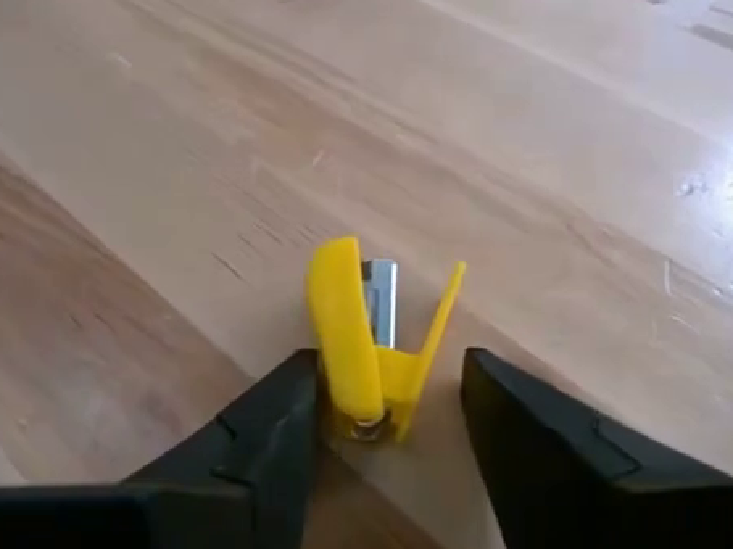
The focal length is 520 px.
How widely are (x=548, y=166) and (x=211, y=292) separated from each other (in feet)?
0.27

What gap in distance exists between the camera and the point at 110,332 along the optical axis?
0.325 feet

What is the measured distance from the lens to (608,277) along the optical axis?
11.0cm

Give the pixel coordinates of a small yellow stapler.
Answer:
[371,327]

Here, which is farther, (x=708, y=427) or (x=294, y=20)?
(x=294, y=20)

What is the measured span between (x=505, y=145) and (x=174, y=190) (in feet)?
0.26

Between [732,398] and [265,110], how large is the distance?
0.12 m

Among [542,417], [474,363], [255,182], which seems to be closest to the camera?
[542,417]

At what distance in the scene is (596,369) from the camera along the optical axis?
0.329 feet

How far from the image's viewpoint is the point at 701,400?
0.10 meters

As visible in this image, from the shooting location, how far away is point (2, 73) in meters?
0.13

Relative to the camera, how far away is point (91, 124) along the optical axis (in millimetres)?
125

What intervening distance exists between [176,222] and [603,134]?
4.10 inches

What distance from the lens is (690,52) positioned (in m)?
0.15

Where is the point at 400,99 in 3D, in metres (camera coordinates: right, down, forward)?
(0.009, -0.045, 0.134)

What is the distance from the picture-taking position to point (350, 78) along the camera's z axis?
0.14m

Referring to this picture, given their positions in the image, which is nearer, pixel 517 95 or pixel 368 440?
pixel 368 440

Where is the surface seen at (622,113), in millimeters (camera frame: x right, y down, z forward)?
(65, -41, 134)
